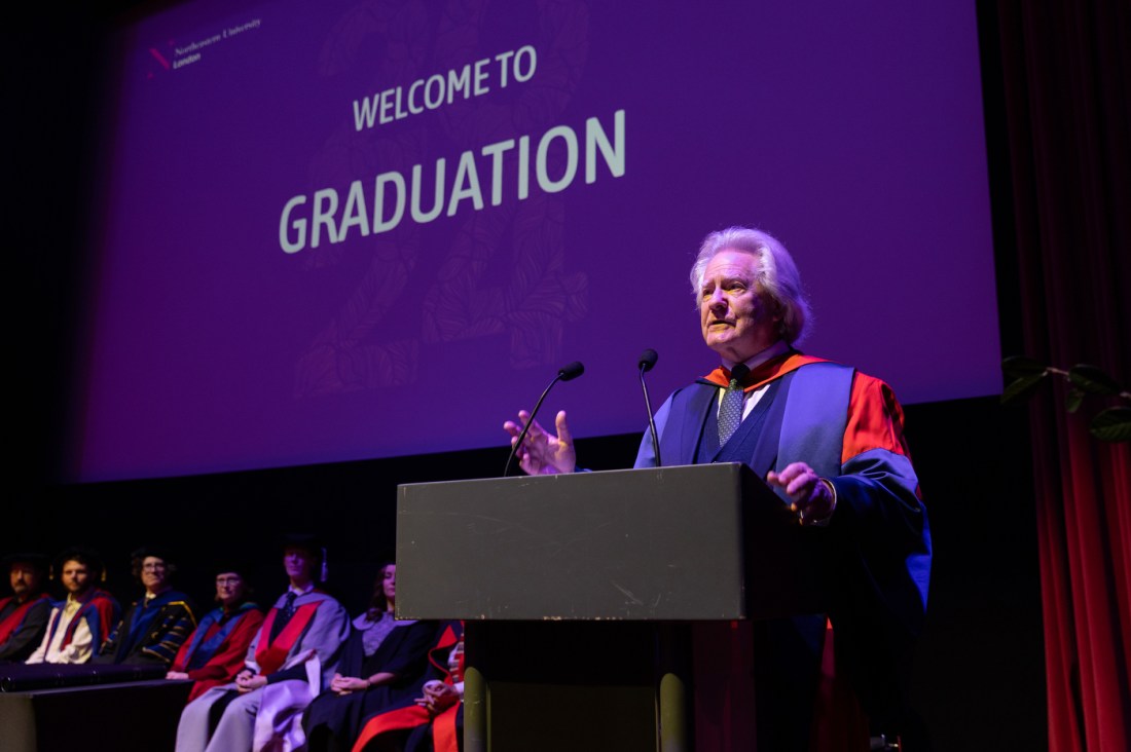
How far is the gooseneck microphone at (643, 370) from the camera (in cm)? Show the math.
Edges: (652, 349), (654, 465)
Real size across the view ≈ 22.4 cm
Size in the image = √((654 − 652)² + (465 − 349)²) = 116 px
Focal length ≈ 1050 px
Depth = focal length × real size / size in the image = 1050 × 22.4 / 116 = 202.8 cm
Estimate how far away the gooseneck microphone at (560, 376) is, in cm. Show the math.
Edges: (583, 364), (503, 473)
Real size across the view ≈ 26.8 cm
Size in the image = √((583 − 503)² + (473 − 364)²) = 135 px
Depth = focal length × real size / size in the image = 1050 × 26.8 / 135 = 208.4 cm
